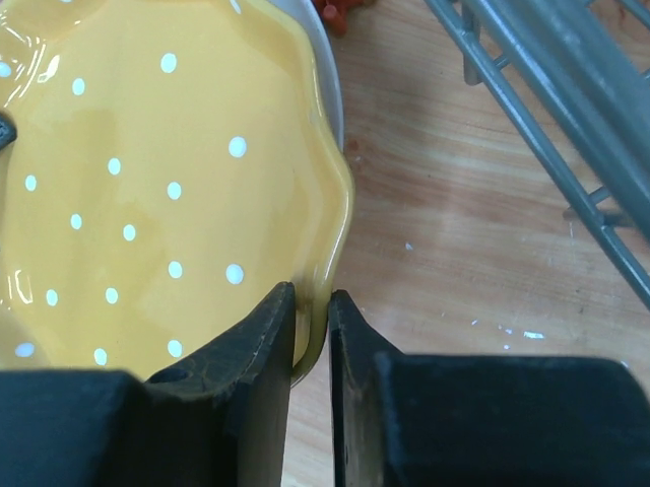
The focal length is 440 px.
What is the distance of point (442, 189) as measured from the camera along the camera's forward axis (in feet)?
0.685

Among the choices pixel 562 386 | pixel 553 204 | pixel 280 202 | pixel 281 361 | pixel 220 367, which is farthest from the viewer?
pixel 553 204

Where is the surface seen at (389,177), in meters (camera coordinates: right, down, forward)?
(0.032, -0.033, 0.216)

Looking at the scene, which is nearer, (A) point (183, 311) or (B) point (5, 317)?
(A) point (183, 311)

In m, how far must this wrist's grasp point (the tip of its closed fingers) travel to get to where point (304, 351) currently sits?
0.020

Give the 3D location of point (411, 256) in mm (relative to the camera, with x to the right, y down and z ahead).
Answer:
(43, 6, 215)

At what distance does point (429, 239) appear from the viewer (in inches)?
8.35

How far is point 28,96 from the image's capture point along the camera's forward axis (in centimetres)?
20.0

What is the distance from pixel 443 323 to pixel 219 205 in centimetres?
12.1

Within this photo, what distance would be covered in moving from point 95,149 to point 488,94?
0.579 ft

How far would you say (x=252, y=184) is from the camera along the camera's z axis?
158 mm

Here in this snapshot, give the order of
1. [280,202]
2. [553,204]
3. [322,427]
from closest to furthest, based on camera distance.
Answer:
[280,202] < [553,204] < [322,427]

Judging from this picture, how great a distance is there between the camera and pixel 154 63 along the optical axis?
17.1 cm

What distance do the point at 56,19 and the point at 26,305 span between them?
0.132m

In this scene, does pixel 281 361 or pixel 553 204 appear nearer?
pixel 281 361

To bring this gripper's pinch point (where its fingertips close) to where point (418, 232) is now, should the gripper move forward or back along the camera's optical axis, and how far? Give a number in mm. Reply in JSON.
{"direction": "forward", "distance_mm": 64}

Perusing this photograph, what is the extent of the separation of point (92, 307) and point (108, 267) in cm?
2.1

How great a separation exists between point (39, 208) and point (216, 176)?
0.327 ft

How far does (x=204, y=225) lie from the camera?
167 mm

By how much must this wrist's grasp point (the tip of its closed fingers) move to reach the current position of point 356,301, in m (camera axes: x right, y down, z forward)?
(0.022, 0.013, 0.075)

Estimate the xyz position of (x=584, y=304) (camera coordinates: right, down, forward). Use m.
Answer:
(0.116, 0.027, 0.192)

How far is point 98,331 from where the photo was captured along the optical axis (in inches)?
7.56

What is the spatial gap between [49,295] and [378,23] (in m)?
0.205

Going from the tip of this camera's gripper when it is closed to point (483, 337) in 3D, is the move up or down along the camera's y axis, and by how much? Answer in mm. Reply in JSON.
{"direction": "down", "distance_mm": 28}

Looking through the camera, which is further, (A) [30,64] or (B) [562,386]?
(A) [30,64]

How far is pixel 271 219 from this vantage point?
156 millimetres

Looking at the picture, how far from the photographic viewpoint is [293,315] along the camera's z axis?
0.133m
